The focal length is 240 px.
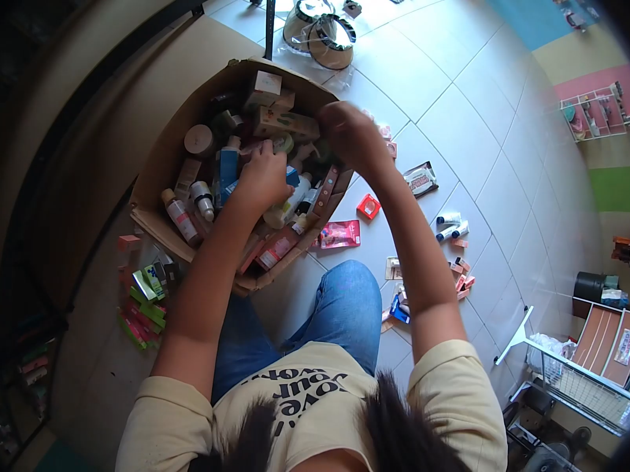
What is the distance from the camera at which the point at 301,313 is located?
71.3cm

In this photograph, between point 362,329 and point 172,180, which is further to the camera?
point 362,329

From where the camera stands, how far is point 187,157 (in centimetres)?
44.5

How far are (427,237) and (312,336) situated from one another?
1.091 feet

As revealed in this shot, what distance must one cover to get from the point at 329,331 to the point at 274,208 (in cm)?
29.1

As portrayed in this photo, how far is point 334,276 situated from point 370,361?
0.788 feet

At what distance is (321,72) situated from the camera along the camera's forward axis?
2.292 ft

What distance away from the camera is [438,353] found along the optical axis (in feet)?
0.787

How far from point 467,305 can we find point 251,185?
96.8cm

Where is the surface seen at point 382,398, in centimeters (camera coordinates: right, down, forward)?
(6.3, 14.6, 17.7)

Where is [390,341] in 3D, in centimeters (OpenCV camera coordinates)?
(25.8, 35.3, 73.2)

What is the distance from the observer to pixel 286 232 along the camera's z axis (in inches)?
17.35

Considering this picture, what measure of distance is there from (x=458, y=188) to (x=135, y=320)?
1.254 meters

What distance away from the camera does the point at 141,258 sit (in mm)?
597

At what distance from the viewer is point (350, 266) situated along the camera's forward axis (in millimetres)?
642

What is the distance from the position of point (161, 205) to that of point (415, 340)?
1.699ft

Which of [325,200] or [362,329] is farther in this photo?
[362,329]

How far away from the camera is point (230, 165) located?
39.6 cm

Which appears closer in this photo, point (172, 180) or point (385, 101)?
point (172, 180)

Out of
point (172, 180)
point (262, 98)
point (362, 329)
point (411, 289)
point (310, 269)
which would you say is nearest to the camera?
point (411, 289)

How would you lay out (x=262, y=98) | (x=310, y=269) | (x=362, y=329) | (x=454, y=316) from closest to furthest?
(x=454, y=316) < (x=262, y=98) < (x=362, y=329) < (x=310, y=269)

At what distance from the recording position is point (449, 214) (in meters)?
0.797

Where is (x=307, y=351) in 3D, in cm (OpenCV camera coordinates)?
(-1.3, 21.8, 42.0)
